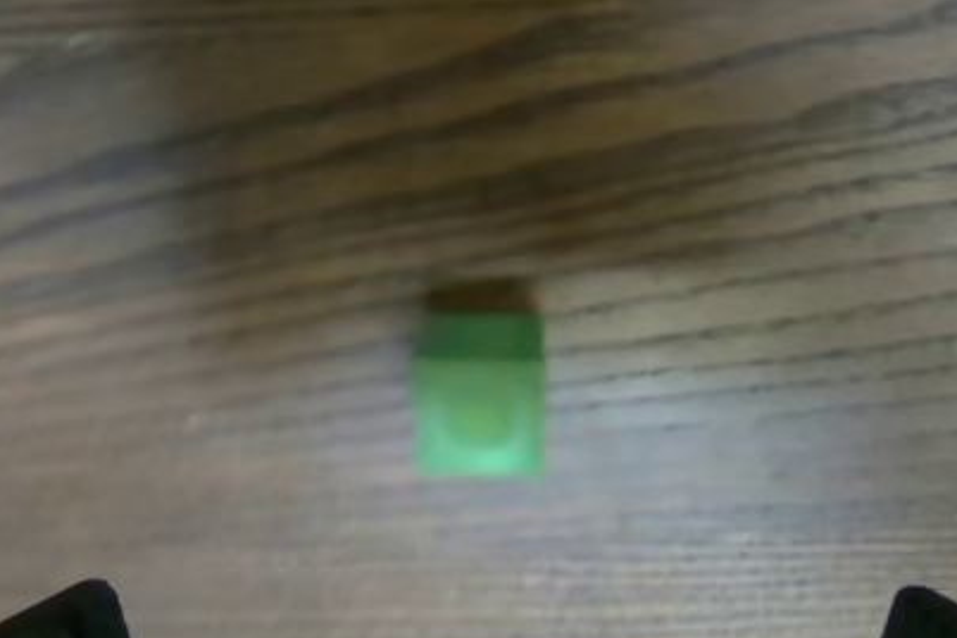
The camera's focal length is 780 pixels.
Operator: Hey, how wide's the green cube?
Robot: 1.0 in
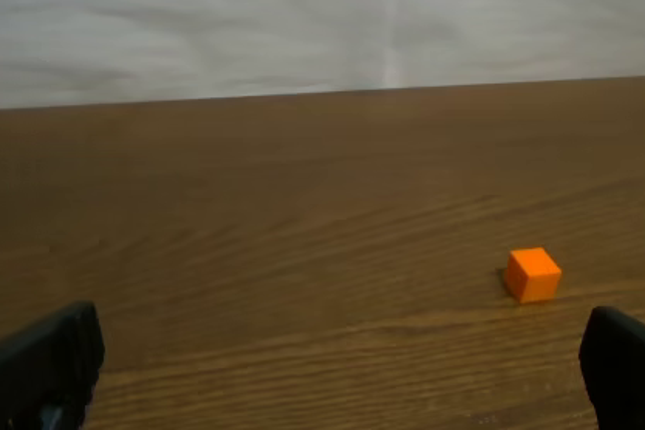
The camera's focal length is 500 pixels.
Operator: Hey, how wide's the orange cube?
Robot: 1.5 in
